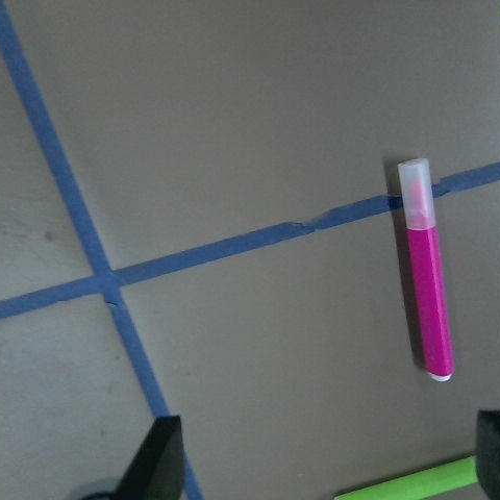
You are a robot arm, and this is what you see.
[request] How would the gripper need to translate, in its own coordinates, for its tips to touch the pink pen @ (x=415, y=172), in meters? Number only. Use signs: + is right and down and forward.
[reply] (0.051, -0.087, 0.098)
